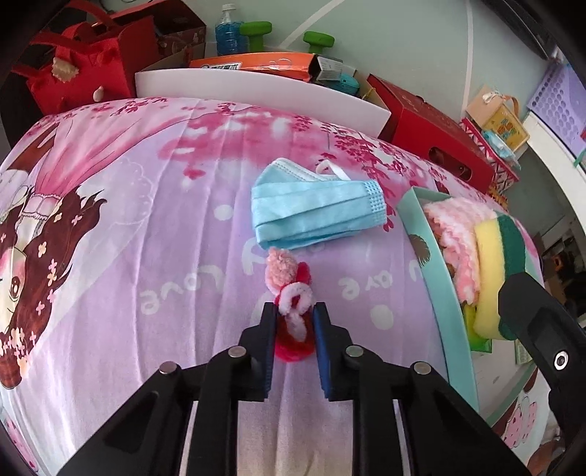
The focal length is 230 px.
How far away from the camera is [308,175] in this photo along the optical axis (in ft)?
0.53

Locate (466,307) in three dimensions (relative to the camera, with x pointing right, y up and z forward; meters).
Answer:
(0.138, -0.044, 0.135)

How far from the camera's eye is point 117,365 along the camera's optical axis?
83 mm

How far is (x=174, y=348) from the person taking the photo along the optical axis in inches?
3.92

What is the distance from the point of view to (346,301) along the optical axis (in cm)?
14.1

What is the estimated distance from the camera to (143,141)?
0.17 m

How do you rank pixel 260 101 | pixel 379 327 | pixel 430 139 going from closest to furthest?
pixel 379 327, pixel 260 101, pixel 430 139

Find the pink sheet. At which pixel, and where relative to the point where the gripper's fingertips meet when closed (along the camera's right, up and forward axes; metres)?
[146,219], offset (-0.100, 0.057, 0.000)

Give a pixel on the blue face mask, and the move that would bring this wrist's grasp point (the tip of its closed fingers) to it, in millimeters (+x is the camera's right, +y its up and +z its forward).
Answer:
(314, 210), offset (14, 60, 4)

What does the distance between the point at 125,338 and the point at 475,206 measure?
0.30 meters

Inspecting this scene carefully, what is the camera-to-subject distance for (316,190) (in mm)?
134

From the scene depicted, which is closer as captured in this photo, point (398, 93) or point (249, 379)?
point (249, 379)

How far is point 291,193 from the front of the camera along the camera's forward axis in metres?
0.14

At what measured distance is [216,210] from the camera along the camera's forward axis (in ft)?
0.49

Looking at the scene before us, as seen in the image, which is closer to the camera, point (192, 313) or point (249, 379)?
point (249, 379)

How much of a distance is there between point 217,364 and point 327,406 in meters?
0.07

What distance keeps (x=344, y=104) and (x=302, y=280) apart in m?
0.27

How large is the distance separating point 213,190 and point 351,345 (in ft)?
0.46

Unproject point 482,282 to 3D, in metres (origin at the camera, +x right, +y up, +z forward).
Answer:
(0.144, -0.023, 0.123)
